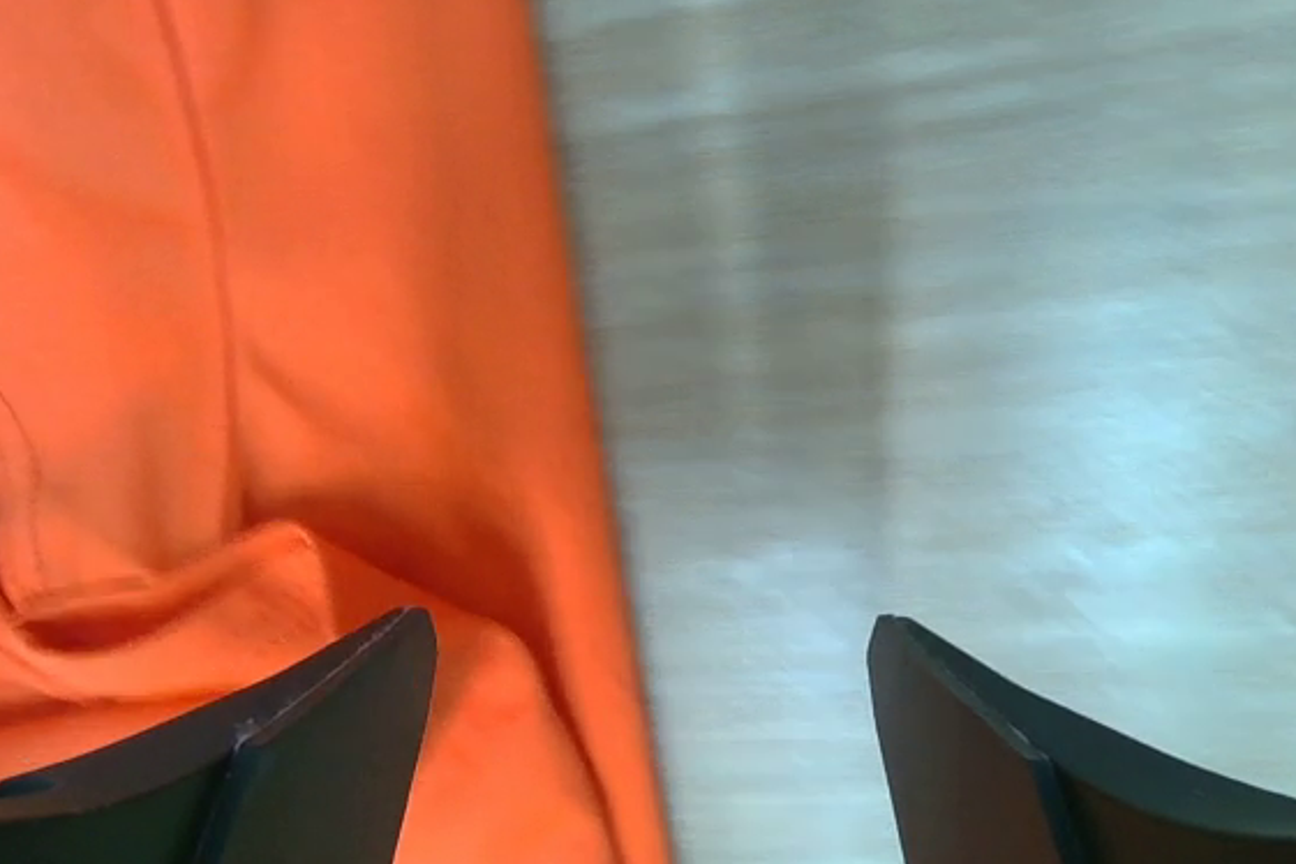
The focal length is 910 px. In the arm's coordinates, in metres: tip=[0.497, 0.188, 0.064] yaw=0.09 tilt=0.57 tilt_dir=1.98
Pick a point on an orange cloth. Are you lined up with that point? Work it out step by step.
Orange cloth: pixel (255, 396)
Spot straight below the gripper: (687, 545)
Offset right in the picture ≈ -0.088 m
Offset up in the picture ≈ 0.029 m
Picture right, in the arm's axes = (cos(yaw), sin(yaw)) = (cos(0.09), sin(0.09)) = (0.996, 0.090)
Picture up, in the arm's axes = (-sin(yaw), cos(yaw)) = (-0.090, 0.996)
Move = offset right · picture right + offset up · picture up = -0.088 · (0.996, 0.090) + 0.029 · (-0.090, 0.996) = (-0.090, 0.021) m
Goal = tip + move = (0.497, 0.188) + (-0.090, 0.021) = (0.407, 0.209) m
Distance to move = √((-0.090)² + 0.021²) = 0.092 m
Lined up (within 0.02 m)? 0.092 ≥ 0.02, so no
